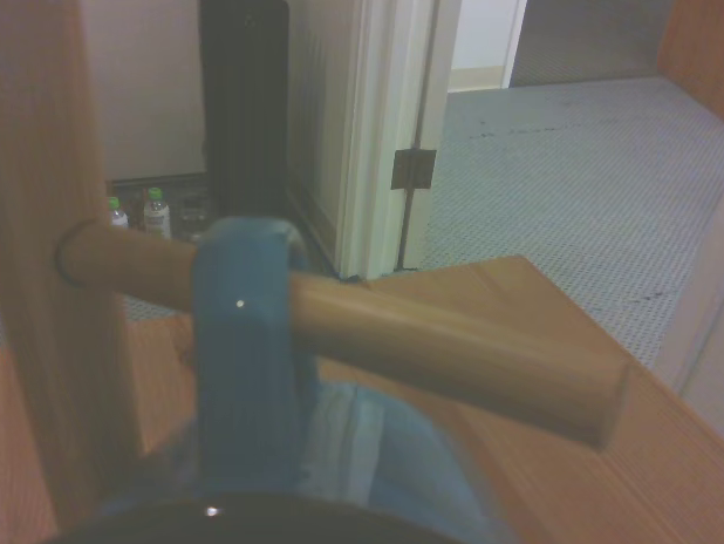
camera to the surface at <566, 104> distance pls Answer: Roughly 3.11 m.
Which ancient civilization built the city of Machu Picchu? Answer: The Inca
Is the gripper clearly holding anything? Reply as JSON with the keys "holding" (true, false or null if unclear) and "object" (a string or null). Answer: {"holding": null, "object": null}
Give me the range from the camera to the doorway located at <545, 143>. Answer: Roughly 2.76 m.
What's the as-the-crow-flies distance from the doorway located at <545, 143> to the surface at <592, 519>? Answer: Roughly 2.56 m.
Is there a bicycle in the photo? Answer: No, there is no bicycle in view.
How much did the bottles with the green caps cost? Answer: Can't tell from the photo.
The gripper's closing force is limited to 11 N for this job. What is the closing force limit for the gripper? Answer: 11 N
